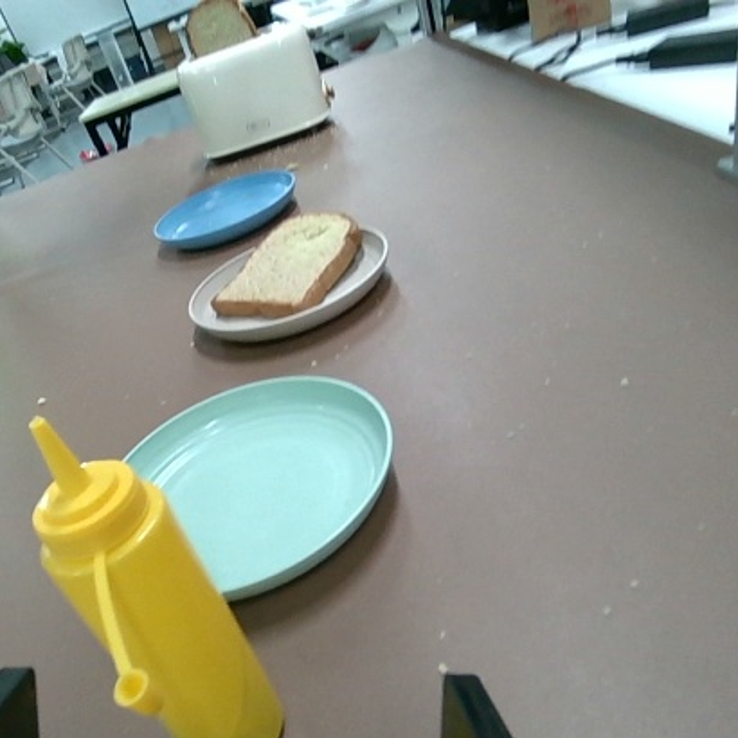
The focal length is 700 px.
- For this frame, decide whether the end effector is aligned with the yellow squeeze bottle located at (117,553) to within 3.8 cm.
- no
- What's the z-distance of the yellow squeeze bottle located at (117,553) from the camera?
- 23.0 cm
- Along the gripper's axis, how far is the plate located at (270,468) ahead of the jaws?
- 30.1 cm
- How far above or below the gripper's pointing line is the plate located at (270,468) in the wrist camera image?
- 0.3 cm up
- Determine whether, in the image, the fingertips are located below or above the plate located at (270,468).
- below
